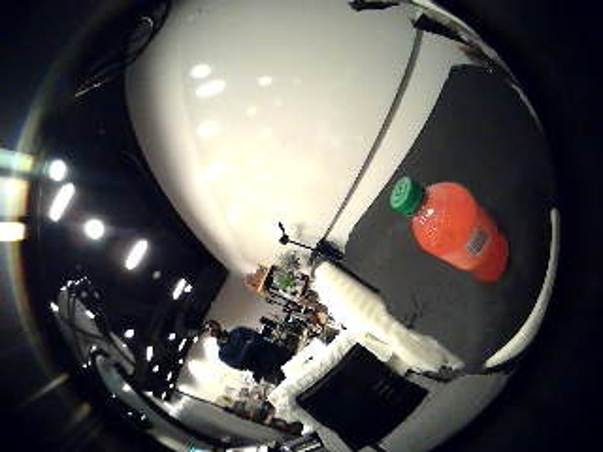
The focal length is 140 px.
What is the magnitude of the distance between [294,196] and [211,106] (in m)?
0.858

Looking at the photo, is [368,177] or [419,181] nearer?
[419,181]

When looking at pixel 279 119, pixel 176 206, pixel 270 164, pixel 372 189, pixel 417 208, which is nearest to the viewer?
pixel 417 208

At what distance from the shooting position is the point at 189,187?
159.2 centimetres

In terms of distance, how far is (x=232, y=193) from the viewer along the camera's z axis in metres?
1.311

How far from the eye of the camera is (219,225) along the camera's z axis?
6.801ft

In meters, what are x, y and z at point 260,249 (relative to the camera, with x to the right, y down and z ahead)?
(-0.584, 0.401, 2.116)

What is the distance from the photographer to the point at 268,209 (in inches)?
51.18

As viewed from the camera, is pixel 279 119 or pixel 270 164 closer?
pixel 279 119

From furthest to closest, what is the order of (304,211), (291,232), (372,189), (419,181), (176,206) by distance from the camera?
(176,206)
(291,232)
(304,211)
(372,189)
(419,181)

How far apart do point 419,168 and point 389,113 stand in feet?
0.906

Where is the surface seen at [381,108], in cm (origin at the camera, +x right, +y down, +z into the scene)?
(33.6, -47.4, 44.9)

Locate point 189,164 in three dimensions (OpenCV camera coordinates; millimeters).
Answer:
(-1165, -611, 1233)

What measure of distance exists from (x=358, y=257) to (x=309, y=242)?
0.756 m

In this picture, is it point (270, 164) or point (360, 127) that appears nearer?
point (360, 127)

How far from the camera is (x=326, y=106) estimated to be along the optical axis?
0.532m

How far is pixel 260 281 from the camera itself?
2.417 meters

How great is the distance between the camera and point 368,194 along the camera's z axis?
31.79 inches

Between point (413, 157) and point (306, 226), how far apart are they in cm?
95.4

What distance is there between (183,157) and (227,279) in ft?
18.059

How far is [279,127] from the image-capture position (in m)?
0.691

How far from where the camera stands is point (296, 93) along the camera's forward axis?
20.53 inches

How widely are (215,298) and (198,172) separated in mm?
5610
